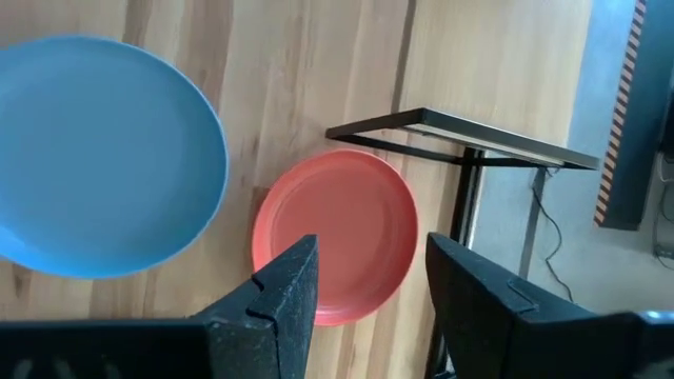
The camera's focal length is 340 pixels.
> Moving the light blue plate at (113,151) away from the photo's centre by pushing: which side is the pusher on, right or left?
right
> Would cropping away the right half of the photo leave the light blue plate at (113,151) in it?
yes
